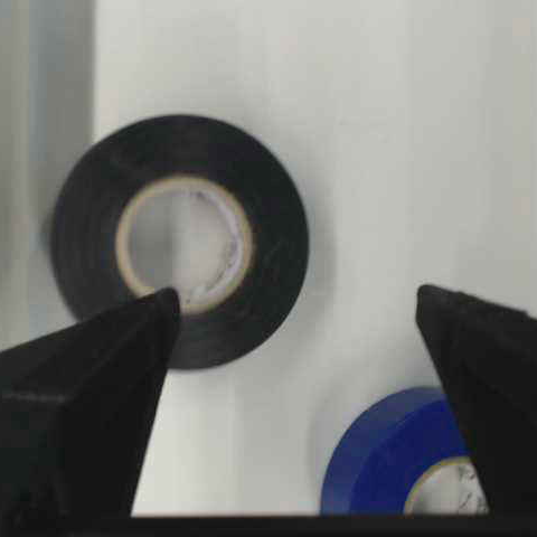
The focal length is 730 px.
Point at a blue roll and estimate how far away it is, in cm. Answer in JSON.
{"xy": [407, 433], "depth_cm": 22.5}
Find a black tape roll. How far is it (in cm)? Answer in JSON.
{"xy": [153, 150], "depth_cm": 20.0}
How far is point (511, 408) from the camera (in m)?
0.126
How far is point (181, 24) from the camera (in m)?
0.223
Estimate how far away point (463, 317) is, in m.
0.128
